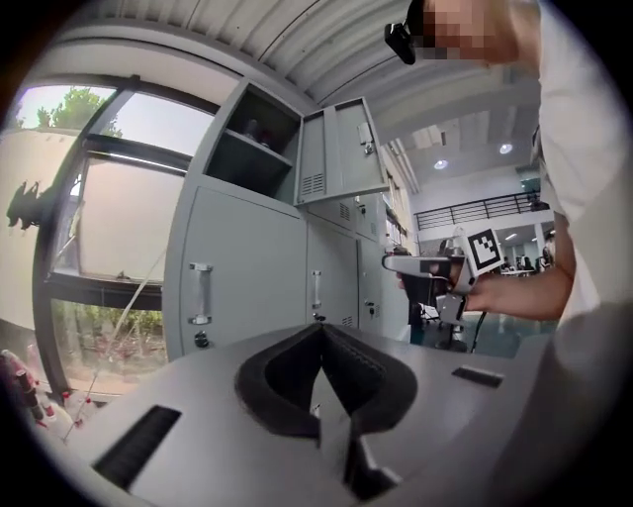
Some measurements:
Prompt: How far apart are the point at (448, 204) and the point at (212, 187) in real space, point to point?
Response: 664.1 centimetres

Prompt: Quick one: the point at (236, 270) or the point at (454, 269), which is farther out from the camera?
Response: The point at (236, 270)

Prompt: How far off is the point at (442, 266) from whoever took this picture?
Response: 19.0 centimetres

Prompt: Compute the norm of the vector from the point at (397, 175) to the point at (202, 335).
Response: 597.4 centimetres

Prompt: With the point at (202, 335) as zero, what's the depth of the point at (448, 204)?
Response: 412.8 centimetres

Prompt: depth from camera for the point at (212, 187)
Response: 25.2 centimetres

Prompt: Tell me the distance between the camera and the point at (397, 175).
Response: 455.7 centimetres

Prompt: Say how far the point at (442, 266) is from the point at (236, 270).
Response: 36.3 centimetres

